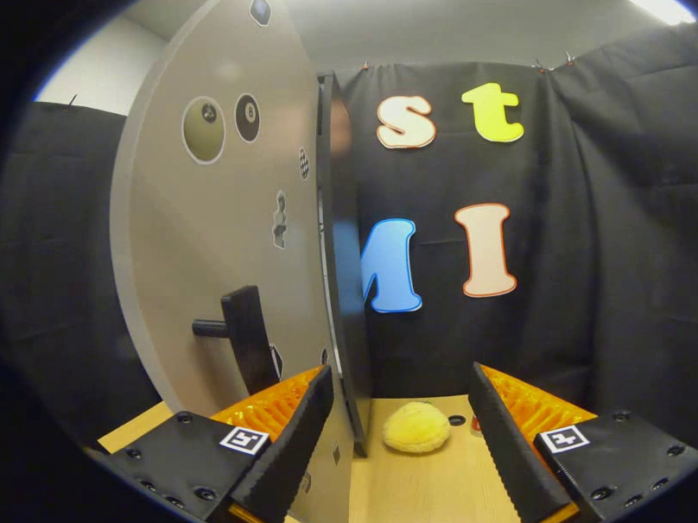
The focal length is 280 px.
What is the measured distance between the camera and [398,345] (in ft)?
2.594

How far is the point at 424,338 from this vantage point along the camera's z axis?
772 mm

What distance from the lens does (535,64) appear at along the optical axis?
0.633 metres

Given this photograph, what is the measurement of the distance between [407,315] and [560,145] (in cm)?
77.1

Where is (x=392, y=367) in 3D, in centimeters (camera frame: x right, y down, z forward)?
(12.0, 37.0, 80.0)

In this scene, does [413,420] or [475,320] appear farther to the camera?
[475,320]

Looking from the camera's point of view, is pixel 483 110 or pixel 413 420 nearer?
pixel 413 420

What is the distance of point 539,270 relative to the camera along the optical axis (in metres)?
0.676

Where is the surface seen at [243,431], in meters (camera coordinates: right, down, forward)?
(-0.040, 0.065, 0.075)

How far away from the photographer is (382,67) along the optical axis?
30.17 inches

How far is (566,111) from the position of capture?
59.8 cm

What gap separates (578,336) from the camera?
63.9 centimetres

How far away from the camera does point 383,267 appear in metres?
0.777

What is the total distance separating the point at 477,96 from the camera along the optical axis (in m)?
0.687

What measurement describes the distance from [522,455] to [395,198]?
0.768 metres

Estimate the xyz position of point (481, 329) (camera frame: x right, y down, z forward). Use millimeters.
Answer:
(374, 229, 731)

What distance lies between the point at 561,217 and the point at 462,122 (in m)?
0.445

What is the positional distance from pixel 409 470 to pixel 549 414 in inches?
22.77

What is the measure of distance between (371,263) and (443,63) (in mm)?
832

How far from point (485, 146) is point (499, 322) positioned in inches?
23.73
